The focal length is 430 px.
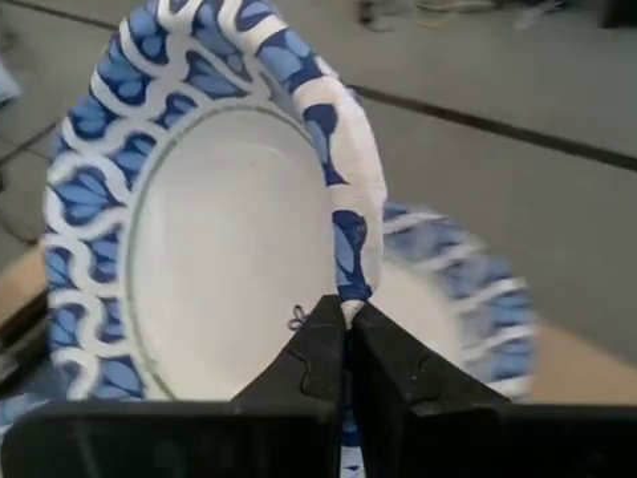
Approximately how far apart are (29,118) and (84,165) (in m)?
2.84

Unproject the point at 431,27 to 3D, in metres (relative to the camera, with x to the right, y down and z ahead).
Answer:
(0.595, -1.113, 2.255)

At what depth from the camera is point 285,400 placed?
0.188ft

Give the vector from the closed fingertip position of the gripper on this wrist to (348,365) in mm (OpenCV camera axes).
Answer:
(-1, 7, -22)

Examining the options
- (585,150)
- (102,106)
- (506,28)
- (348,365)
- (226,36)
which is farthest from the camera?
(506,28)

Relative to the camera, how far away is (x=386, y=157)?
1702 millimetres

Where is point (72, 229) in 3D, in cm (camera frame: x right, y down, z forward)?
(-11.1, -0.4, 18.7)

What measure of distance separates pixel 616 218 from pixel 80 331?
1.52 metres

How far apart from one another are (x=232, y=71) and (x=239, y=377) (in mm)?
118

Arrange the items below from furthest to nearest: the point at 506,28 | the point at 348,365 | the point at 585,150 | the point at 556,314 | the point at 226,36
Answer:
the point at 506,28
the point at 585,150
the point at 556,314
the point at 226,36
the point at 348,365

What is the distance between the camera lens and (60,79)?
8.877ft

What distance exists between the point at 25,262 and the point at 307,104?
60.3 cm

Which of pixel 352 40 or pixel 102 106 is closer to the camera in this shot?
pixel 102 106

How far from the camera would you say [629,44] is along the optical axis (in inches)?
71.35

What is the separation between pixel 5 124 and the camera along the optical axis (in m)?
2.44

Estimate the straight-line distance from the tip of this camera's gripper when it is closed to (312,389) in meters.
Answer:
0.05

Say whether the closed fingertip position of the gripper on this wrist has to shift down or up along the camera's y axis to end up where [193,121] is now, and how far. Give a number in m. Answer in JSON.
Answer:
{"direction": "up", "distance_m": 0.067}

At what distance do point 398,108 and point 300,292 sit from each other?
1862 millimetres

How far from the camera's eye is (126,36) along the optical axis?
0.15 meters

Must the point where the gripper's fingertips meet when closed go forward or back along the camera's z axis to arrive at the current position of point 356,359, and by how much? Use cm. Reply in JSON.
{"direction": "back", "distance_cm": 2.5}

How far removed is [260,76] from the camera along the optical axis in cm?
14.0

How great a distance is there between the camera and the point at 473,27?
7.109 feet

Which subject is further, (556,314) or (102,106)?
(556,314)

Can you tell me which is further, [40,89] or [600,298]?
[40,89]

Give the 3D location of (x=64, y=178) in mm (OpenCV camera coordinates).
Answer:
(-113, -27, 184)

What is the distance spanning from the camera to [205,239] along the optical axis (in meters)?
0.18
